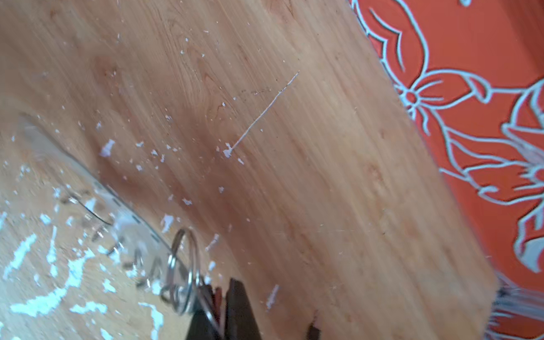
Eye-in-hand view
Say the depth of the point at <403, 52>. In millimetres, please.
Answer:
~553 millimeters
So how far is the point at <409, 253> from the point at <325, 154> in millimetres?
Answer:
~229 millimeters
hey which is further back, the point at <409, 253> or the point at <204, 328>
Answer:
the point at <409, 253>
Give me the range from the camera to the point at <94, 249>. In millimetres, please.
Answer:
~254 millimeters
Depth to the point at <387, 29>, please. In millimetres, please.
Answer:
~543 millimeters
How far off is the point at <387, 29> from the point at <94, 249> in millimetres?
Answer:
~575 millimeters
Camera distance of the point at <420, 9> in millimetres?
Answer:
~497 millimeters
